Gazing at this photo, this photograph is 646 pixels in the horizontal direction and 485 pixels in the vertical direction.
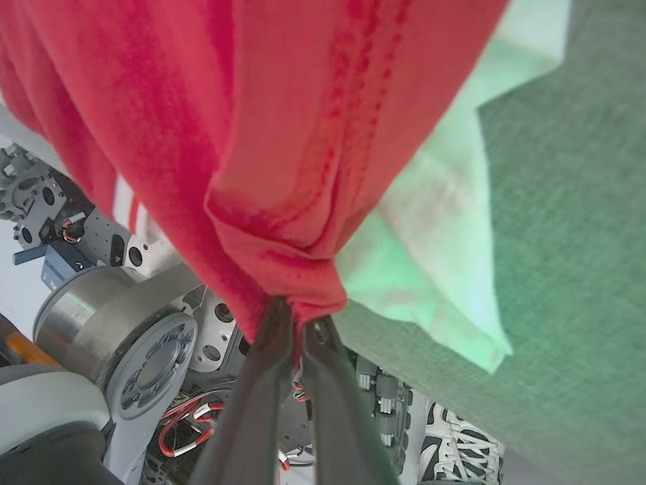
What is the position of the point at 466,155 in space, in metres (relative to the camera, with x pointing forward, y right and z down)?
(0.072, 0.030, -0.018)

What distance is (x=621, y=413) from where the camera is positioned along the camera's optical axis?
86 millimetres

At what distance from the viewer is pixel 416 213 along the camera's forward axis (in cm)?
8.2

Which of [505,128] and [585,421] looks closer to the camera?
[505,128]

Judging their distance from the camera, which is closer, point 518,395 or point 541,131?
point 541,131

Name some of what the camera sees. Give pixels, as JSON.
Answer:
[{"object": "shoe", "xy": [455, 438]}, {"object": "garment", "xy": [266, 169]}]

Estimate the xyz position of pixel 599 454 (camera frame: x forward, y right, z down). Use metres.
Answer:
(0.095, 0.076, 0.058)

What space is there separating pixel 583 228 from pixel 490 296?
25 mm

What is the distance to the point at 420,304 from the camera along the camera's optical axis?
9.7 cm

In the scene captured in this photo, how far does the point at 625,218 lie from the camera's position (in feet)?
0.219

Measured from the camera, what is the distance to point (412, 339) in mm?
106

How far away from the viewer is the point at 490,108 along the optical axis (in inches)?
2.64

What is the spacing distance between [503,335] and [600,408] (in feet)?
0.097

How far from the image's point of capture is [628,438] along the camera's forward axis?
0.289 ft

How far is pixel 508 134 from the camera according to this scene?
68 millimetres

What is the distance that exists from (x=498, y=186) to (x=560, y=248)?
0.018 meters

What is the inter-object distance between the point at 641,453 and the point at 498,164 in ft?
0.282
